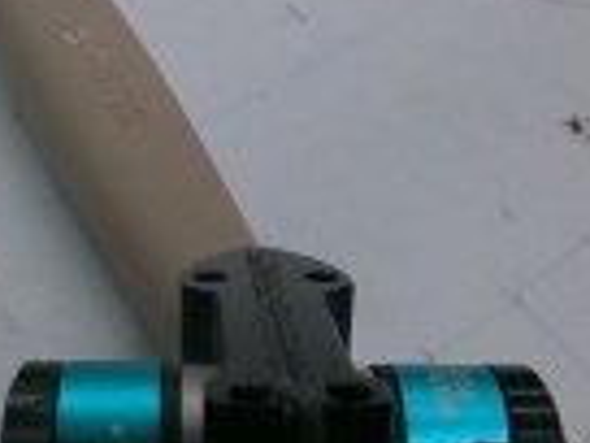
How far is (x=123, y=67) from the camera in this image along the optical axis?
0.15 meters

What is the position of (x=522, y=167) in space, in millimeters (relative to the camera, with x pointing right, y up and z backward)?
(40, 9, -177)

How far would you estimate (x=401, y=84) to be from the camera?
7.23 inches

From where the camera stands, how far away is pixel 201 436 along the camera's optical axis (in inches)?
3.05

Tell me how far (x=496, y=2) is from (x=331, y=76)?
0.04m

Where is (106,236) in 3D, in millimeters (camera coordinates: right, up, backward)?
(-28, -2, -138)

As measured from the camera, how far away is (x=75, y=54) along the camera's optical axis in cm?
15.1

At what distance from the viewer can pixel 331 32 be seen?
18.8 centimetres

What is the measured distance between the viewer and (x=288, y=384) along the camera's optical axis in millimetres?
77

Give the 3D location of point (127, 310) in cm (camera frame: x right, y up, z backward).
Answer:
(-2.5, -1.3, -13.9)

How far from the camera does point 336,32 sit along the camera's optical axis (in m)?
0.19

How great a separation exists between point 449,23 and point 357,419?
13.5cm

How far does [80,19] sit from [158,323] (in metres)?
0.06

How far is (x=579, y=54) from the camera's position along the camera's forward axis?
0.649ft

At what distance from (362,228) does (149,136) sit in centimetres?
4.1

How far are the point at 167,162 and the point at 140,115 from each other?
1.1cm

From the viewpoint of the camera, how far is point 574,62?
0.20 meters
